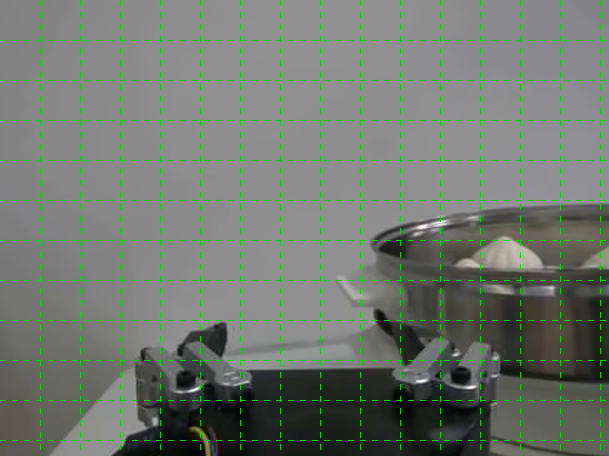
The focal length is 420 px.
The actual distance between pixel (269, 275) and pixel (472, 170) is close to 38.0 cm.
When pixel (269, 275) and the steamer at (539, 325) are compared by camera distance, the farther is pixel (269, 275).
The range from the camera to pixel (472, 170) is 69.7 cm.
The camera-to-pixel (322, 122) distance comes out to 67.9 cm.
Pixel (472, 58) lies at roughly 66.9 cm from the camera.
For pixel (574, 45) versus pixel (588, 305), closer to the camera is pixel (588, 305).
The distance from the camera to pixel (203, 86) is 66.4 cm.
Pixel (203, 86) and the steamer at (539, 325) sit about 57.9 cm from each other.
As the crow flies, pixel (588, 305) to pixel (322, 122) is 49.2 cm.
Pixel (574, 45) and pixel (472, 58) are 15.8 cm apart.
